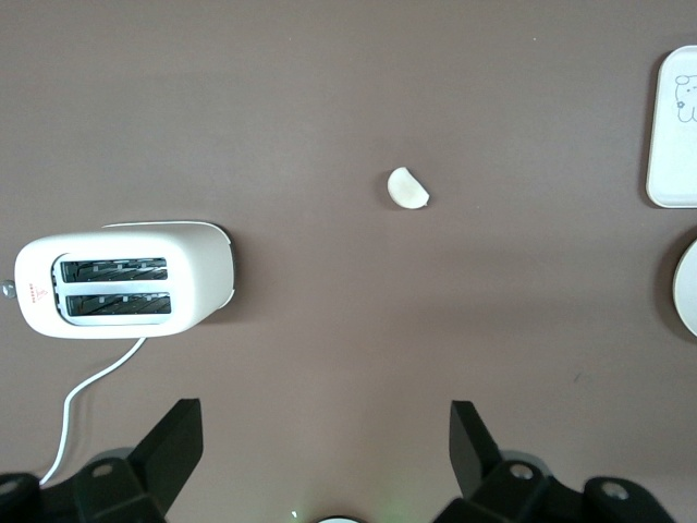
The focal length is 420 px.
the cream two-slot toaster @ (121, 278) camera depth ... 53.9 cm
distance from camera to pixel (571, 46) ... 58.9 cm
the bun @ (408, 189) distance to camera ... 60.6 cm
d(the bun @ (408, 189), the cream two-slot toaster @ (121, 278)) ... 40.4 cm
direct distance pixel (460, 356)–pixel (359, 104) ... 41.3 cm
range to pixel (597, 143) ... 60.8 cm
